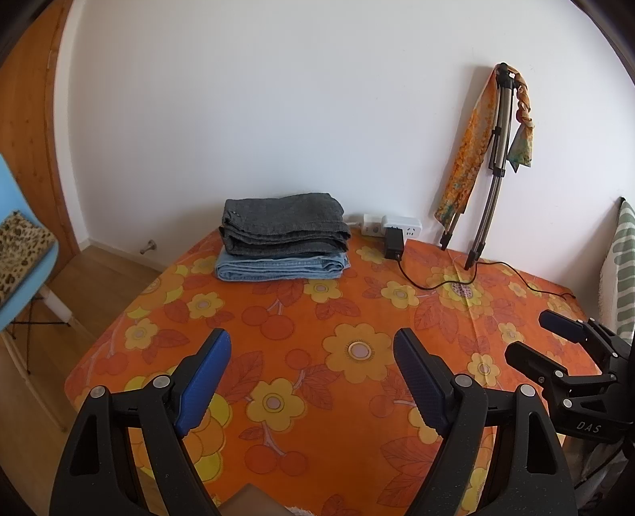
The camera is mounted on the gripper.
Tell me the distance between the camera and pixel x=222, y=466. Give it in mm.

About 172 mm.

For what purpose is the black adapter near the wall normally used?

It is normally used to supply electrical power to a device from a mains outlet.

Guess how far the orange patterned scarf located at x=466, y=166 is from the lens. Give it in mm.

About 468 mm.

How much more distant from the viewpoint is pixel x=356, y=203 than pixel x=456, y=202 in mm?

About 93 mm.

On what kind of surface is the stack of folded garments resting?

The stack is resting on a table covered with an orange floral cloth.

What distance separates the black plug-in adapter located at x=393, y=243 from the camera in mm?

About 509 mm.

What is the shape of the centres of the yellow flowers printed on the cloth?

The centres of the printed flowers are round.

